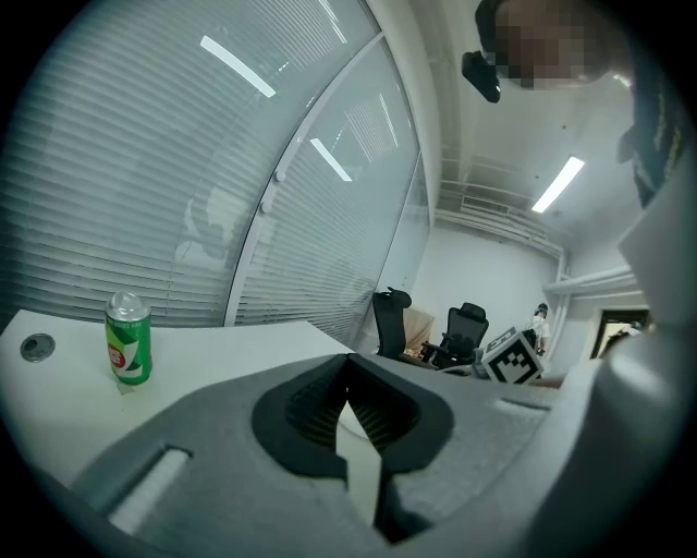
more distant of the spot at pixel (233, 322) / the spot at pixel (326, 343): the spot at pixel (326, 343)
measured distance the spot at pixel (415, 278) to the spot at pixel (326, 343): 308.0 cm
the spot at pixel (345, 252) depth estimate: 81.4 cm
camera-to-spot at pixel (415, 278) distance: 321.7 cm
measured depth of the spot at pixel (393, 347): 127.7 cm
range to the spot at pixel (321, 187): 55.2 cm
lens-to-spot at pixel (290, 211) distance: 48.2 cm
